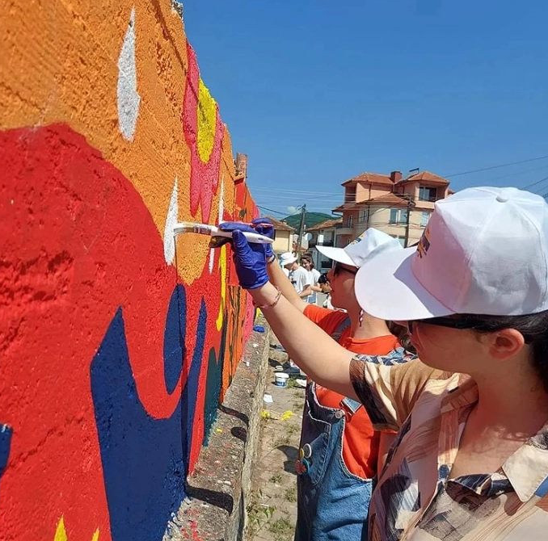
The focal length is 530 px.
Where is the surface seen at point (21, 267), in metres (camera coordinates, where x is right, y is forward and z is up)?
(-0.41, 0.86, 0.00)

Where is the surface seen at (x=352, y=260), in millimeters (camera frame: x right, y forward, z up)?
(380, 2540, 49)

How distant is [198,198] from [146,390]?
1.12 meters

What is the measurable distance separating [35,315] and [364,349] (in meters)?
1.58

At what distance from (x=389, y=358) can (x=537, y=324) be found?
925mm

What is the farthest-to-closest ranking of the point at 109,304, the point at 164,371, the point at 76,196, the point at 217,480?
1. the point at 217,480
2. the point at 164,371
3. the point at 109,304
4. the point at 76,196

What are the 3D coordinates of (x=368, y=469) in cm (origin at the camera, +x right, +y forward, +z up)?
(37, 211, -79)

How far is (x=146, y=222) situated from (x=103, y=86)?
1.74ft

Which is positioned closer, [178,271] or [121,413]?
[121,413]

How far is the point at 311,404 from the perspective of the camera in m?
2.35

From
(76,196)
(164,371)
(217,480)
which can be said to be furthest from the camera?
(217,480)

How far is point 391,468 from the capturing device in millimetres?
1435

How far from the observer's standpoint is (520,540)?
1.05 meters

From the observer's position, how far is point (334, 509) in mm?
2132

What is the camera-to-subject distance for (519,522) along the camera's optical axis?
42.0 inches

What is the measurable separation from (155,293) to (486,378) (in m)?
1.08

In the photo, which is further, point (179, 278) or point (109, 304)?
point (179, 278)

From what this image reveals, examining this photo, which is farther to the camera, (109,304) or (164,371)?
(164,371)

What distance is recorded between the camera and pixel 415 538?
1179 millimetres

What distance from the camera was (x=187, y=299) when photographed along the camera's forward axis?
2.47 metres

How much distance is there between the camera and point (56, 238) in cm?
97

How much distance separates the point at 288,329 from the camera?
1819 millimetres

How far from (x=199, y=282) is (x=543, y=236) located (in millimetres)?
1988
